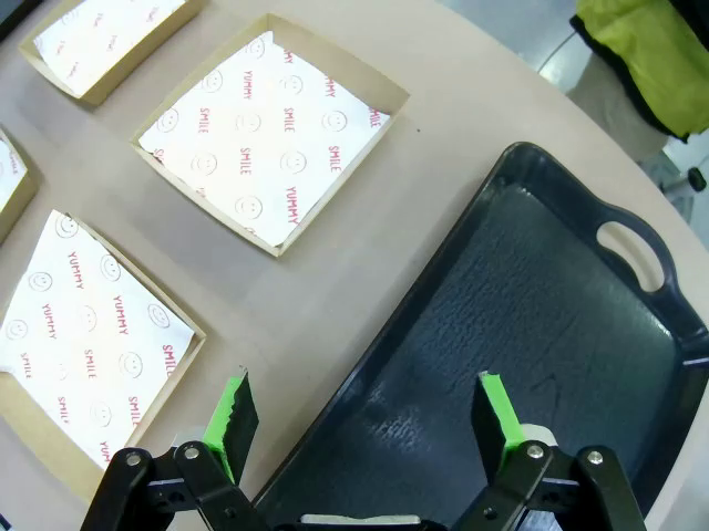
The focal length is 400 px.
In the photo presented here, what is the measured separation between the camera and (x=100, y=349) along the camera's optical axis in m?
0.228

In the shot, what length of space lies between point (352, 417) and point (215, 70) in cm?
26.6

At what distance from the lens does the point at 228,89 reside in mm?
268

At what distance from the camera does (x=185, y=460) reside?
8.7cm

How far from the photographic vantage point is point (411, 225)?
270 mm

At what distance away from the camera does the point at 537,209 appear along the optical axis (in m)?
0.282

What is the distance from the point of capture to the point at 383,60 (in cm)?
29.1

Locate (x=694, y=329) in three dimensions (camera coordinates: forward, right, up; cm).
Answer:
(27.4, 31.1, -5.0)

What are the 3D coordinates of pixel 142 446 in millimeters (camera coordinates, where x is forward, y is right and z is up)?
(221, -139, -112)

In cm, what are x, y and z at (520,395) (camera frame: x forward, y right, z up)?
(25.5, 11.4, -8.4)

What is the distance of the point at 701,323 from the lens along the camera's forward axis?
0.879 feet

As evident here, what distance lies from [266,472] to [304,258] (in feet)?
0.462

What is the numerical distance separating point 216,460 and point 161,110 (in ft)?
0.816

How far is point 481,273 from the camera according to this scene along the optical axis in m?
0.265

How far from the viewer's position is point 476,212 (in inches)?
10.15

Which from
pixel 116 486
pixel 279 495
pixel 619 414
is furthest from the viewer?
pixel 619 414

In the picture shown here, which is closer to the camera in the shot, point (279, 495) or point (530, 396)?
point (279, 495)

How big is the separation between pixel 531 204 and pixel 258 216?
198 mm

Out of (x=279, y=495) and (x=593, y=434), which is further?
(x=593, y=434)

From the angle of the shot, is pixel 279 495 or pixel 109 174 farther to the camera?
pixel 109 174

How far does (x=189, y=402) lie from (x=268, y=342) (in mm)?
65

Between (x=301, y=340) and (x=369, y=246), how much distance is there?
7.5 centimetres

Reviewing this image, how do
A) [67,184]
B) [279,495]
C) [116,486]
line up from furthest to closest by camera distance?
[67,184], [279,495], [116,486]
